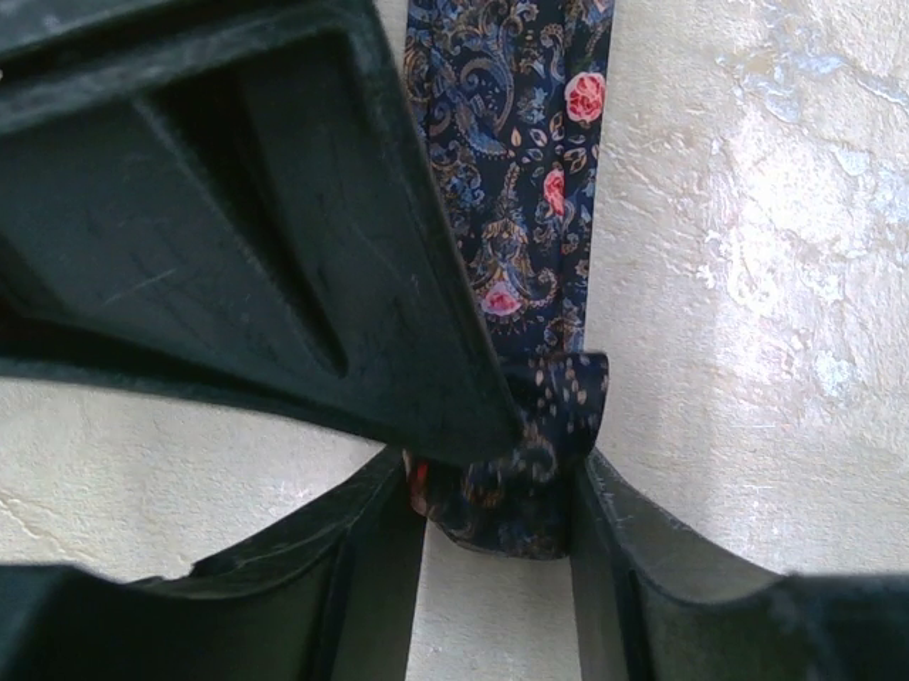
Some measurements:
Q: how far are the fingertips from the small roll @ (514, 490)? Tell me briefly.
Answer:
Approximately 2.1 cm.
